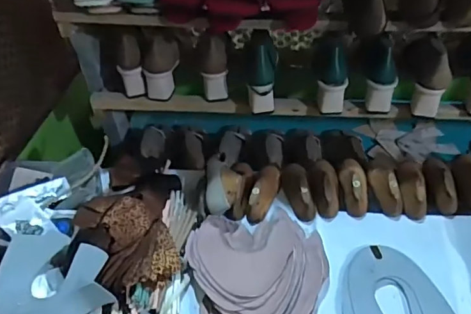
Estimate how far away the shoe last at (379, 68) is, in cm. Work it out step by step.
Endpoints: (379, 34), (383, 113)
Actual size ~ 14.8 cm
Size in pixels = sqrt((383 - 379)**2 + (113 - 34)**2) = 79 px
Focal length ~ 450 px
Depth = focal length * actual size / size in pixels = 450 * 14.8 / 79 = 84.3 cm
